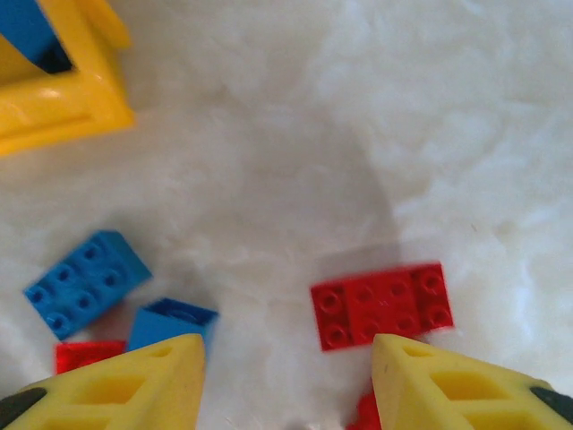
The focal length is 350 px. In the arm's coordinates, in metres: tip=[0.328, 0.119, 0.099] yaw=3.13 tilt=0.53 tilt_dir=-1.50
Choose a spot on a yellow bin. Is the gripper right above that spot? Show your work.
Yellow bin: pixel (72, 98)
Spot straight below the gripper: (296, 299)
Gap right in the image ≈ -0.094 m
Gap up in the image ≈ 0.092 m
Image right, in the arm's axes = (cos(yaw), sin(yaw)) = (cos(3.13), sin(3.13)) = (-1.000, 0.012)
Image up, in the arm's axes = (-sin(yaw), cos(yaw)) = (-0.012, -1.000)
Move = gap right × image right + gap up × image up = -0.094 × (-1.000, 0.012) + 0.092 × (-0.012, -1.000) = (0.093, -0.093) m
New position = tip + move = (0.328, 0.119) + (0.093, -0.093) = (0.421, 0.026) m
Length of the move = √(0.093² + (-0.093)²) = 0.132 m
Lined up (within 0.02 m)? 0.132 ≥ 0.02, so no
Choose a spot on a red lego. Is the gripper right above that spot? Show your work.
Red lego: pixel (380, 305)
Spot straight below the gripper: (296, 299)
Gap right in the image ≈ 0.040 m
Gap up in the image ≈ 0.000 m
Image right, in the arm's axes = (cos(yaw), sin(yaw)) = (cos(3.13), sin(3.13)) = (-1.000, 0.012)
Image up, in the arm's axes = (-sin(yaw), cos(yaw)) = (-0.012, -1.000)
Move = gap right × image right + gap up × image up = 0.040 × (-1.000, 0.012) + 0.000 × (-0.012, -1.000) = (-0.040, 0.000) m
New position = tip + move = (0.328, 0.119) + (-0.040, 0.000) = (0.288, 0.119) m
Length of the move = √((-0.040)² + 0.000²) = 0.040 m
Lined up (within 0.02 m)? 0.040 ≥ 0.02, so no
